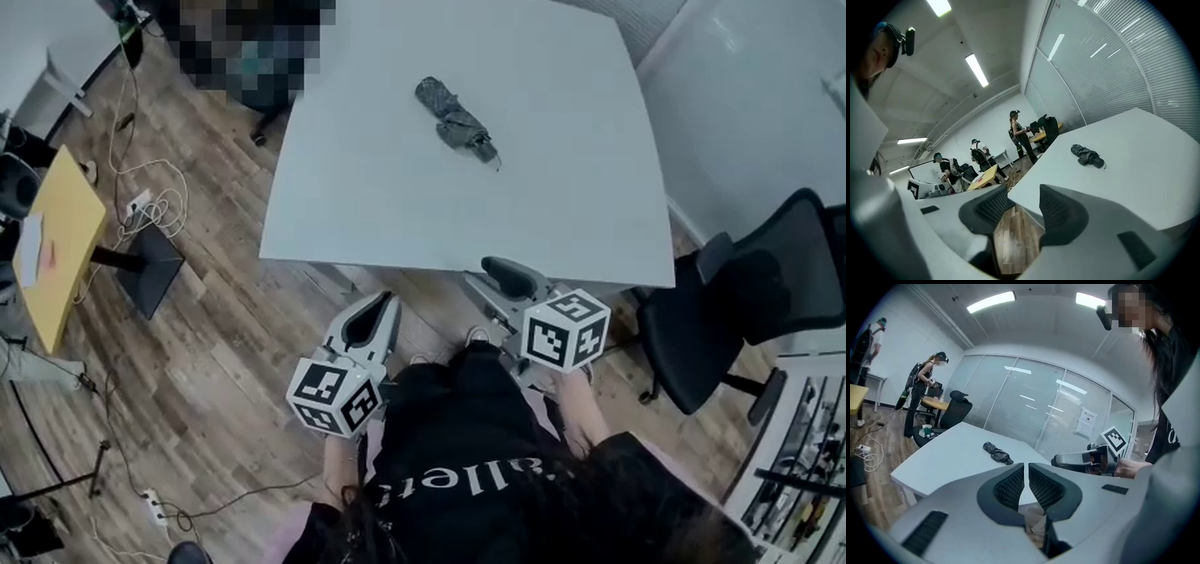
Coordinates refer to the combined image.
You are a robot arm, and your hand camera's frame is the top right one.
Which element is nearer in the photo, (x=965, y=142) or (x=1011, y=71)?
(x=1011, y=71)

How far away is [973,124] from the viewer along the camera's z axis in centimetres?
311.6

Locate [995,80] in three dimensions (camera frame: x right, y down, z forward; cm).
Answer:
(-114.8, -231.0, 264.1)

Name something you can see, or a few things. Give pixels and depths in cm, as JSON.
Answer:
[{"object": "umbrella", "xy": [1087, 156], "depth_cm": 32.0}]

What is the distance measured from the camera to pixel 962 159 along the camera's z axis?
120.98 inches

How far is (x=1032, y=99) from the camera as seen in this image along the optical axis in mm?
2699

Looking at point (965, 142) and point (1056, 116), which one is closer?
point (1056, 116)

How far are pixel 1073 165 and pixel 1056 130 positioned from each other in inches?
31.40

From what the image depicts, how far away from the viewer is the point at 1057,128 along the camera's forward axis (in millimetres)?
1117

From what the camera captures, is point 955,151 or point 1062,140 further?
point 955,151

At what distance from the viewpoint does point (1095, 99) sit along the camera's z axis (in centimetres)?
86.0

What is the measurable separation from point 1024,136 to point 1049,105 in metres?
1.060

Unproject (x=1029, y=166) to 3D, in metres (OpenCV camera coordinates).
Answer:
(0.103, 0.781, 2.520)

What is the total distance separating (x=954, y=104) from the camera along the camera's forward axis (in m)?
2.580

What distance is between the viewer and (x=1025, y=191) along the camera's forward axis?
1.466 ft

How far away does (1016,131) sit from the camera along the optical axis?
195.3 centimetres

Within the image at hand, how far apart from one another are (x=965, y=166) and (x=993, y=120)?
203.2 centimetres

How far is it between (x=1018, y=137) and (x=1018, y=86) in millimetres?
2230
